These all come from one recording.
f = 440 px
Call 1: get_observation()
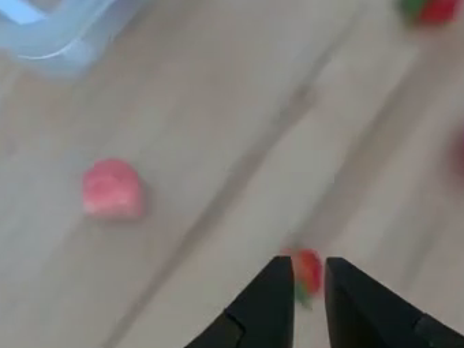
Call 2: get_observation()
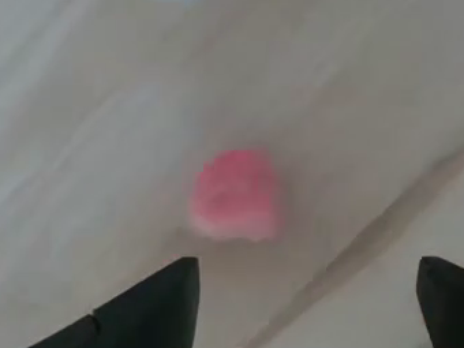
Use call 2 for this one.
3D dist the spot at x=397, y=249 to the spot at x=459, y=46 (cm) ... 7.1
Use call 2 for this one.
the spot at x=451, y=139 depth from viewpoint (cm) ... 14.7
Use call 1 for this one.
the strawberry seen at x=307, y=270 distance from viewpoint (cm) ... 22.6
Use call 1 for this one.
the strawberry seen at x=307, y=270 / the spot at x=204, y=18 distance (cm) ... 15.1
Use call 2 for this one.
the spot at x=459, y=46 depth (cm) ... 14.4
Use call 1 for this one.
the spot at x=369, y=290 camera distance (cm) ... 8.2
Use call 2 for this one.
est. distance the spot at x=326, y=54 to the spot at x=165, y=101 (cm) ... 5.5
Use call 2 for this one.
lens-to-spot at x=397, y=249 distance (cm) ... 15.0
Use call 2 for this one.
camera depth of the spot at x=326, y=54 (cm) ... 14.5
